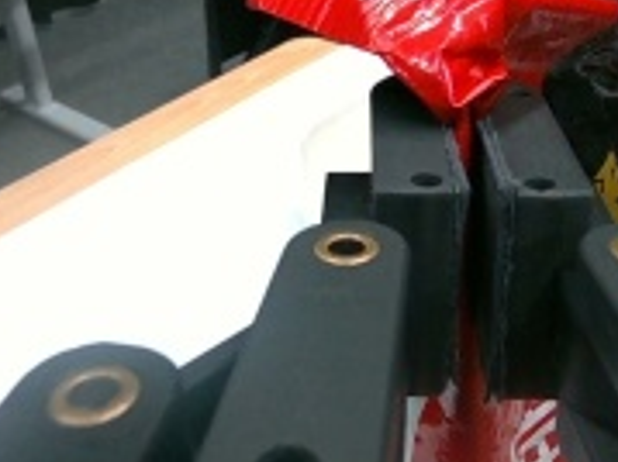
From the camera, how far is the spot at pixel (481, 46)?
9.4 cm
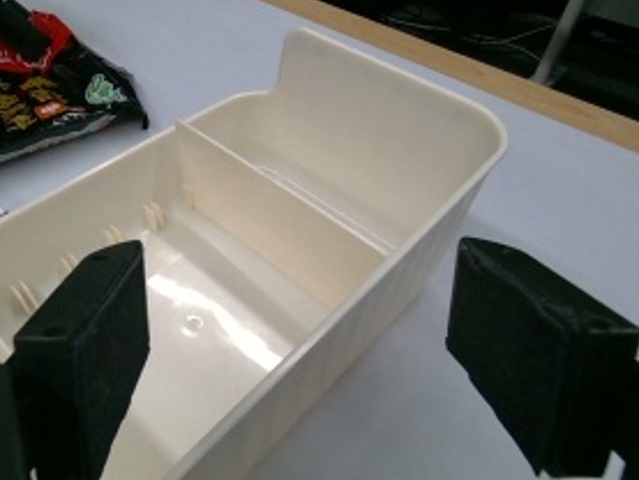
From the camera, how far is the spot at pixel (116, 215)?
23.9 cm
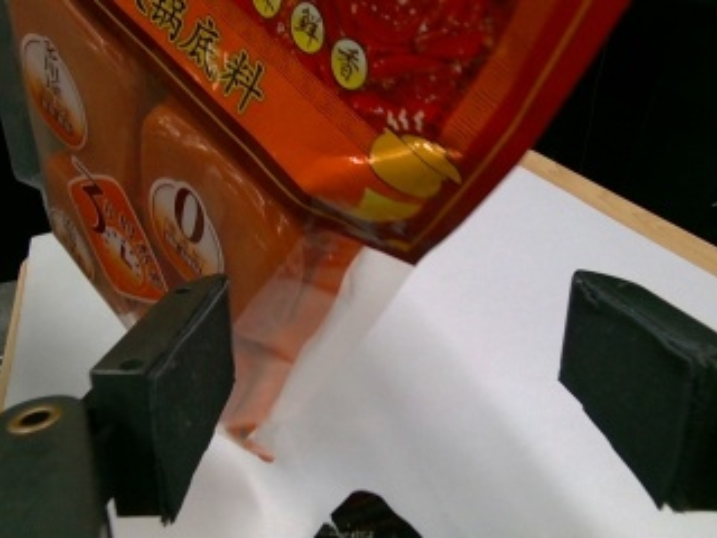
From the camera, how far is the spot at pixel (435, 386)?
29.8 cm
